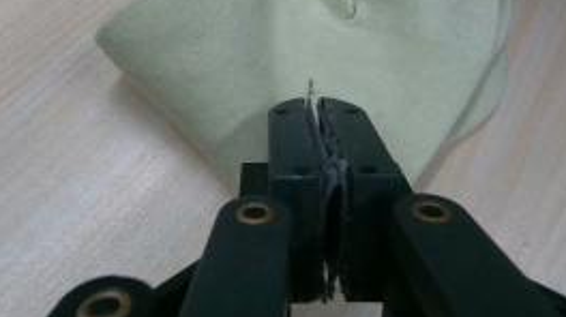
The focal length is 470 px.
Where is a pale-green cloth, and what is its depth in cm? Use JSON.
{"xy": [356, 5], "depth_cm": 11.4}
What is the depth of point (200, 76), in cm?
10.9
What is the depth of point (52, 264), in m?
0.10
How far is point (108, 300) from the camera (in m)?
0.06
